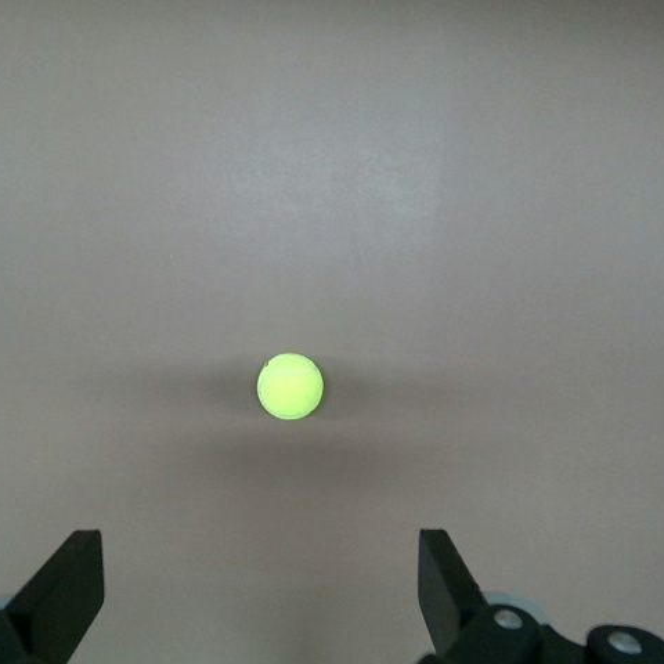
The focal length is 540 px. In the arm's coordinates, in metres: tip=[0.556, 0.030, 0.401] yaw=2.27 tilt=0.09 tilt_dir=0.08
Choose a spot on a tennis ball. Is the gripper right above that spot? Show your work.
Tennis ball: pixel (289, 379)
Spot straight below the gripper: (306, 336)
Gap right in the image ~ -0.011 m
Gap up in the image ~ -0.019 m
Image right, in the arm's axes = (cos(yaw), sin(yaw)) = (cos(2.27), sin(2.27)) = (-0.644, 0.765)
Image up, in the arm's axes = (-sin(yaw), cos(yaw)) = (-0.765, -0.644)
Move = gap right * image right + gap up * image up = -0.011 * (-0.644, 0.765) + (-0.019) * (-0.765, -0.644) = (0.022, 0.004) m
Goal = tip + move = (0.556, 0.030) + (0.022, 0.004) = (0.578, 0.034) m
Length of the move = sqrt(0.022**2 + 0.004**2) = 0.022 m
Lined up (within 0.02 m)? 0.022 >= 0.02, so no
